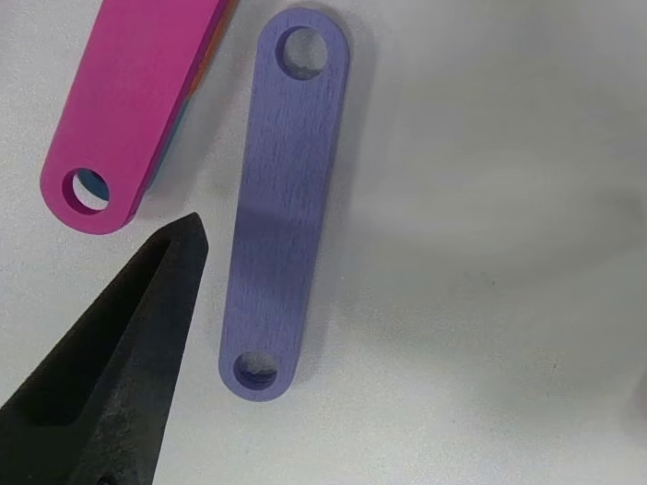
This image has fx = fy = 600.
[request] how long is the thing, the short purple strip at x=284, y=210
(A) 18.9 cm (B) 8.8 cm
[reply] (B) 8.8 cm
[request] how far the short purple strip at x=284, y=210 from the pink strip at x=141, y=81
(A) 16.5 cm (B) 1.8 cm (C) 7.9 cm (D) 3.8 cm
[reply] (D) 3.8 cm
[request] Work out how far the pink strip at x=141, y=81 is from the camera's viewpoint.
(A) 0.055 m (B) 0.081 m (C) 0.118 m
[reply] (C) 0.118 m
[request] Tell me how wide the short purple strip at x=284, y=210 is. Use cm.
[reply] 1.9 cm
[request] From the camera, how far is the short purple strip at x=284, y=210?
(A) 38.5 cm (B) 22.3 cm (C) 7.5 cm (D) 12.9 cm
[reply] (D) 12.9 cm
